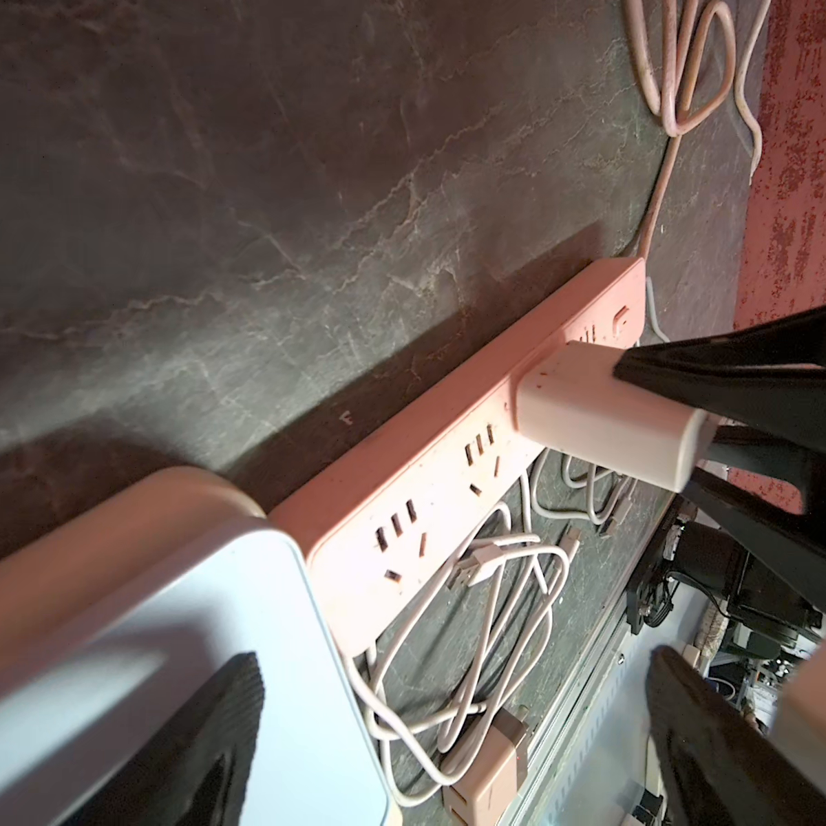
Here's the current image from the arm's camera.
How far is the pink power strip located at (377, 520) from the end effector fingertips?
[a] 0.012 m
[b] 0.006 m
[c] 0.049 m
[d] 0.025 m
c
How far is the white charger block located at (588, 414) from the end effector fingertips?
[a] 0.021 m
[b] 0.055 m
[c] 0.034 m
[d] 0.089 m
d
